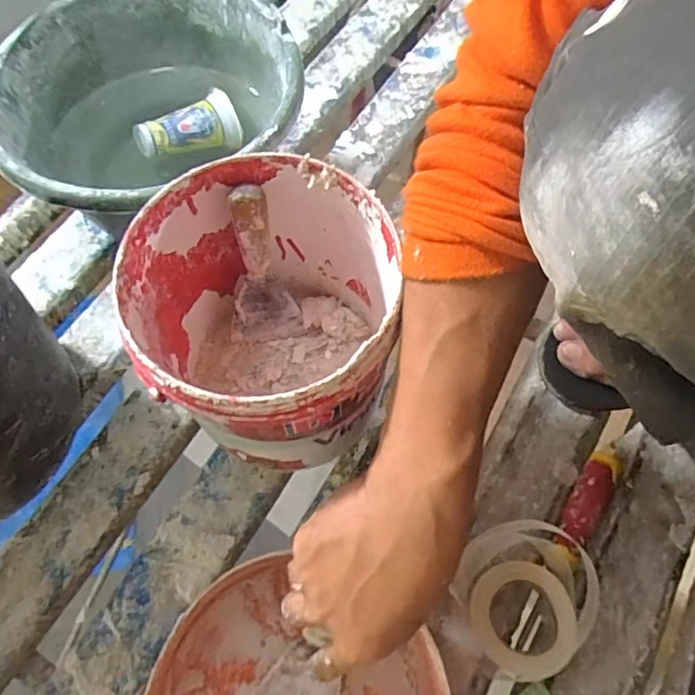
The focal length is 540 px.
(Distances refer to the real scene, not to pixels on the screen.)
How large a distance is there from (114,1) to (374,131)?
0.932ft

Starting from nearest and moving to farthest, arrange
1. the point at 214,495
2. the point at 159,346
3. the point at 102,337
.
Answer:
the point at 159,346 < the point at 214,495 < the point at 102,337

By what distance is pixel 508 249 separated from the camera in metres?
0.273

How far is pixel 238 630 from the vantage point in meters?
0.404

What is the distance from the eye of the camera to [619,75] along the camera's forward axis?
157 mm

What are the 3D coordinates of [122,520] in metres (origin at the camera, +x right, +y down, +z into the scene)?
(-0.189, 0.144, 0.451)

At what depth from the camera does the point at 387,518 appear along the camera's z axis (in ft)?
0.954

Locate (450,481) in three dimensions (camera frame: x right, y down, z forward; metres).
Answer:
(0.053, 0.069, 0.281)

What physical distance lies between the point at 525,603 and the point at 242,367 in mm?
309

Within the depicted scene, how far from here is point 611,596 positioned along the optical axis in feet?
1.437

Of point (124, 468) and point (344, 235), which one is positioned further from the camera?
point (124, 468)

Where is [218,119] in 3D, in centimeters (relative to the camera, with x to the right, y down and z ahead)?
(-12.1, -21.3, 49.7)

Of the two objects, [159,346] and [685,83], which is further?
[159,346]

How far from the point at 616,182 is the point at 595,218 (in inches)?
0.58

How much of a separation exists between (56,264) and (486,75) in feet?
1.504

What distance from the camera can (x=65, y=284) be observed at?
532 mm

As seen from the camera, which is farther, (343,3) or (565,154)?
(343,3)

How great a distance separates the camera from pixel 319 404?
0.302 m

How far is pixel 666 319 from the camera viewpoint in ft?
0.611

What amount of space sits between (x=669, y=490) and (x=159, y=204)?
47.1cm

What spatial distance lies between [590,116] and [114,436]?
1.451 ft

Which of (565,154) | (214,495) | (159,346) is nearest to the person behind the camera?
(565,154)

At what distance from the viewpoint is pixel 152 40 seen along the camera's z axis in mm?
495
